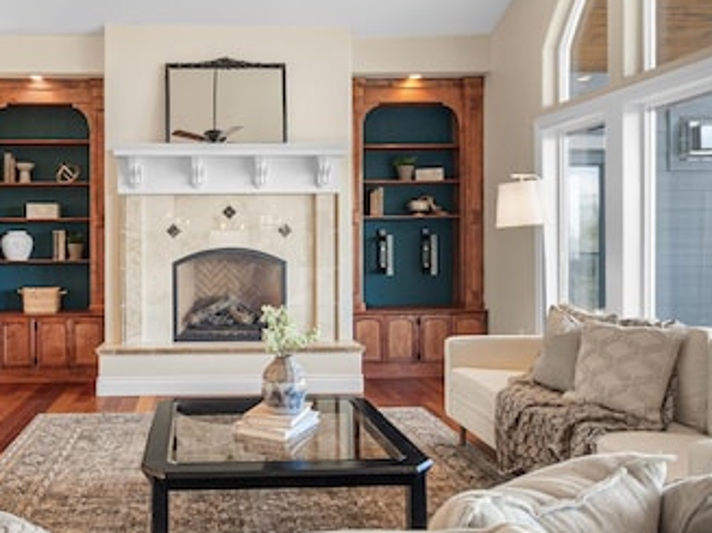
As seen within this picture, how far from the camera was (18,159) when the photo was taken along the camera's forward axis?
5980mm

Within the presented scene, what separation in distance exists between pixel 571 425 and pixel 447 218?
3.70m

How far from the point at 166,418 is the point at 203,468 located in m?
0.71

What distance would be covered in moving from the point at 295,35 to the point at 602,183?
270 cm

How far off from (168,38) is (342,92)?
5.06 feet

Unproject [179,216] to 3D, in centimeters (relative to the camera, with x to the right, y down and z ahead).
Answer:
(-150, -43, 575)

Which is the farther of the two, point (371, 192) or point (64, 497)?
point (371, 192)

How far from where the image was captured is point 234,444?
9.10 feet

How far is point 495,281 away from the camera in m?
6.41

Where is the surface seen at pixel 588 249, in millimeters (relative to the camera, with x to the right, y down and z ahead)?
(1569, -123, 5233)

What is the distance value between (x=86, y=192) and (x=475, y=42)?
3730 mm

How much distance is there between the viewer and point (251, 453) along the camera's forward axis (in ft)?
8.74

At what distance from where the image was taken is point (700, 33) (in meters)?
4.11

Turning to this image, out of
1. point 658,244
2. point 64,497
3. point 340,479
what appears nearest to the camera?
point 340,479

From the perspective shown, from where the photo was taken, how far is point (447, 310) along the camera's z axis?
641 centimetres

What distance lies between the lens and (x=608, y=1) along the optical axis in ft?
15.7

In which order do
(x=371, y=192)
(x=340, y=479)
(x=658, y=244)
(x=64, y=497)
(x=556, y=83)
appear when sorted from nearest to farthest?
(x=340, y=479) < (x=64, y=497) < (x=658, y=244) < (x=556, y=83) < (x=371, y=192)

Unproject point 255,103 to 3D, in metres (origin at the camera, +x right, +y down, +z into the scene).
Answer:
(-0.85, -1.38, 5.81)

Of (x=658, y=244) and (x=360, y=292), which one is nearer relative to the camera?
(x=658, y=244)

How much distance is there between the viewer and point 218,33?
5749 mm

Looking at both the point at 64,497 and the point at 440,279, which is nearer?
the point at 64,497

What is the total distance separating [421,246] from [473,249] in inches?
18.7

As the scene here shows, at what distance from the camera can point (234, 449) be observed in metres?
2.72
